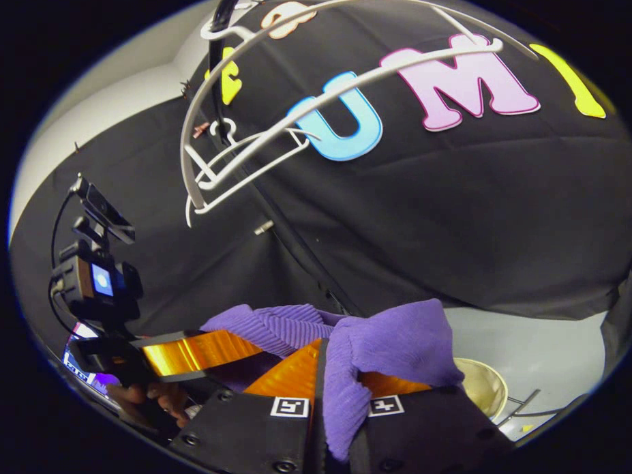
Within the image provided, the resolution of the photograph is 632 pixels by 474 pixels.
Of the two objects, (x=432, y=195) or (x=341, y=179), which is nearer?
(x=432, y=195)

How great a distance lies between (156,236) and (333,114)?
0.866 m

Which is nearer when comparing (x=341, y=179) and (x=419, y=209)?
(x=419, y=209)

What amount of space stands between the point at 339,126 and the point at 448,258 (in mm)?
622

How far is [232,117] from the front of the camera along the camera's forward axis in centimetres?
77.0

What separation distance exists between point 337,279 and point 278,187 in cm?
63.1

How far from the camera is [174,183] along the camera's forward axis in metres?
0.825

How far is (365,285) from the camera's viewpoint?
3.525ft

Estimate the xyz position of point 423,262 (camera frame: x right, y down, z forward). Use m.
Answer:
(0.409, 0.112, 0.757)

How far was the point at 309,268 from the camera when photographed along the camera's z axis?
114.9 cm

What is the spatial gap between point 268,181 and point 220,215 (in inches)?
11.31

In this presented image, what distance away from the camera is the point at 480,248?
0.564 m

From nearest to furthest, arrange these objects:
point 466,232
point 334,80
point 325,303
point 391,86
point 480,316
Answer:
point 391,86 → point 334,80 → point 466,232 → point 480,316 → point 325,303

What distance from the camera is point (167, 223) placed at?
2.617 feet

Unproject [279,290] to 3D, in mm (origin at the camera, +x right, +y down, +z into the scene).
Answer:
(-190, 305, 1071)

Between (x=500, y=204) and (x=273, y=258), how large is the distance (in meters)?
0.992

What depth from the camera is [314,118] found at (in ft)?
1.942

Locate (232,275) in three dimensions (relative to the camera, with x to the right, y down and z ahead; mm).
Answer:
(-392, 201, 949)

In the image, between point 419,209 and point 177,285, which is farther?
point 177,285

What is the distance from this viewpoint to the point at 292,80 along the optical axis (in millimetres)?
527

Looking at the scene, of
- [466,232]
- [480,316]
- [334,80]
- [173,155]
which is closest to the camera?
[334,80]

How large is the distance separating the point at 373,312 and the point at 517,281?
2.838ft

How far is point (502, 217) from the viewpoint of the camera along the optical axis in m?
0.451
